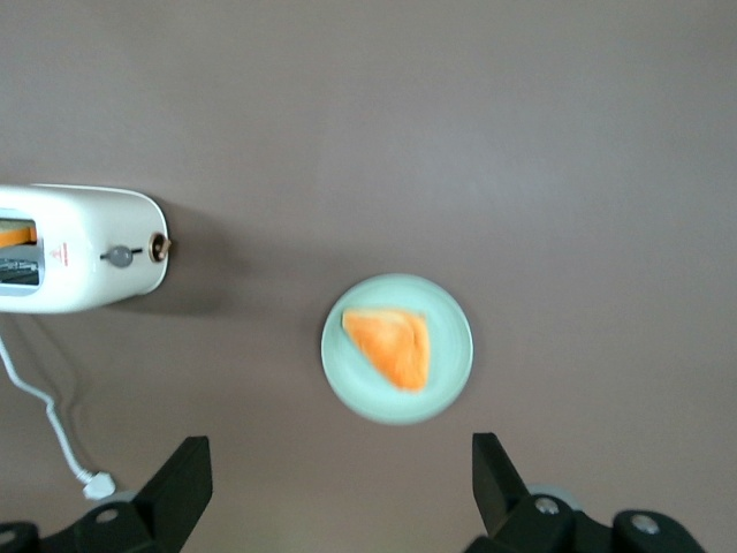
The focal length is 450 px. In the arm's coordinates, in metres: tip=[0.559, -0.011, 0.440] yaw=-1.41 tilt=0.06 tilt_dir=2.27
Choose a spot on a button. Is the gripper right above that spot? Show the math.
Button: at (119, 255)
Spot straight below the gripper: (385, 264)
Gap right in the image ≈ -0.270 m
Gap up in the image ≈ 0.033 m
Image right, in the arm's axes = (cos(yaw), sin(yaw)) = (cos(-1.41), sin(-1.41)) = (0.160, -0.987)
Image up, in the arm's axes = (-sin(yaw), cos(yaw)) = (0.987, 0.160)
Move = gap right × image right + gap up × image up = -0.270 × (0.160, -0.987) + 0.033 × (0.987, 0.160) = (-0.011, 0.272) m
Target = tip + move = (0.559, -0.011) + (-0.011, 0.272) = (0.548, 0.261) m
Length of the move = √((-0.011)² + 0.272²) = 0.272 m
Lined up (within 0.02 m)? 0.272 ≥ 0.02, so no
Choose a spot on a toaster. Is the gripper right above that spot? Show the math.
Toaster: at (81, 248)
Spot straight below the gripper: (385, 264)
Gap right in the image ≈ -0.298 m
Gap up in the image ≈ 0.041 m
Image right, in the arm's axes = (cos(yaw), sin(yaw)) = (cos(-1.41), sin(-1.41)) = (0.160, -0.987)
Image up, in the arm's axes = (-sin(yaw), cos(yaw)) = (0.987, 0.160)
Move = gap right × image right + gap up × image up = -0.298 × (0.160, -0.987) + 0.041 × (0.987, 0.160) = (-0.007, 0.301) m
Target = tip + move = (0.559, -0.011) + (-0.007, 0.301) = (0.552, 0.290) m
Length of the move = √((-0.007)² + 0.301²) = 0.301 m
Lined up (within 0.02 m)? 0.301 ≥ 0.02, so no
